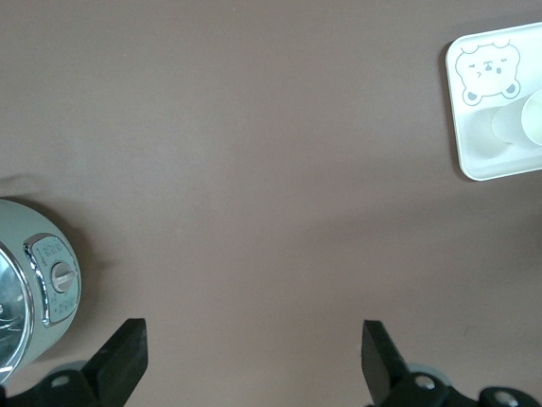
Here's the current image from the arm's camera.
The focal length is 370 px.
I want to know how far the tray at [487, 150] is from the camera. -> 56.6 cm
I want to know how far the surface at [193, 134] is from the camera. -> 55.7 cm
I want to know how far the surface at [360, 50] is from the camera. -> 54.9 cm
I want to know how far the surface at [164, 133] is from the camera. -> 55.6 cm
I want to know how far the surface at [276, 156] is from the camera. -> 56.3 cm
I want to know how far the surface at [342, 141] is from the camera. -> 56.3 cm
